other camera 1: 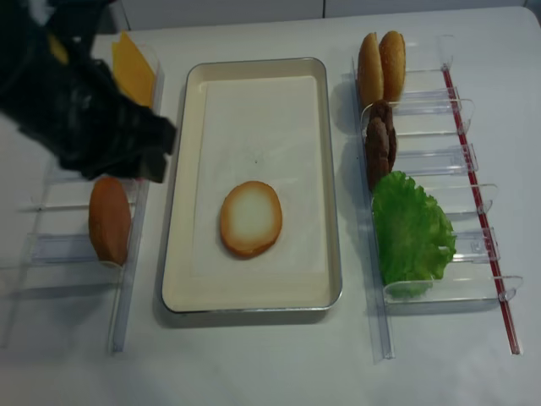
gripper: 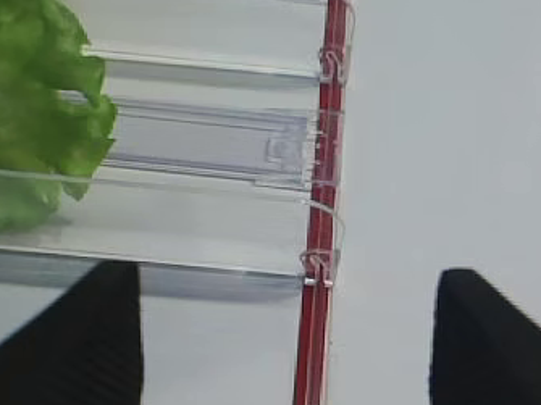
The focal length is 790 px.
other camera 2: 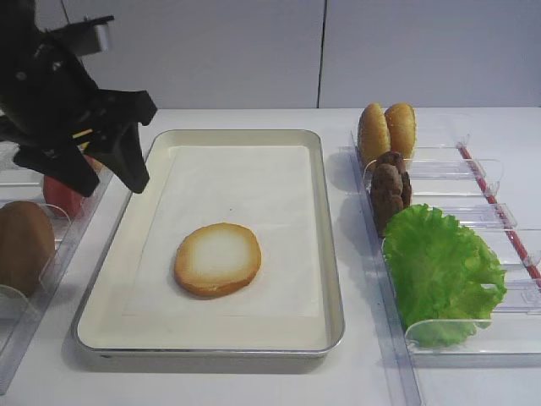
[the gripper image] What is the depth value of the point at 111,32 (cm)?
Depth: 37.6 centimetres.
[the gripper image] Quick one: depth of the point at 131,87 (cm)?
The depth is 35.9 centimetres.
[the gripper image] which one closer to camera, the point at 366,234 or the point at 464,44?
The point at 366,234 is closer.
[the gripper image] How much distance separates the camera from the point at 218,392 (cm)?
About 28.5 centimetres.
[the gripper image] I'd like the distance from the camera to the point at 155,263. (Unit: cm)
Close to 31.1 centimetres.
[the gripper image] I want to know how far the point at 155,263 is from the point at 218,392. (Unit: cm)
Approximately 5.7 centimetres.
